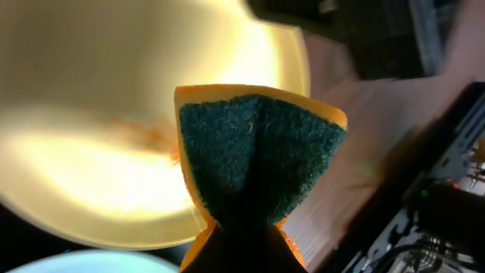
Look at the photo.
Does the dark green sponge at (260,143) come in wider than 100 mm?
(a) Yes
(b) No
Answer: (b)
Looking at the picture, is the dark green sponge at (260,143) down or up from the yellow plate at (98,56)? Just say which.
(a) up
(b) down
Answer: (b)
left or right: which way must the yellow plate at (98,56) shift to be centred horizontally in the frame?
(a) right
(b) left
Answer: (a)
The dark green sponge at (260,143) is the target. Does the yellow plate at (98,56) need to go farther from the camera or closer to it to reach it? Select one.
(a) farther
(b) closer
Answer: (b)
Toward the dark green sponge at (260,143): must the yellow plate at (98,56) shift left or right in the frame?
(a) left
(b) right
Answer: (b)
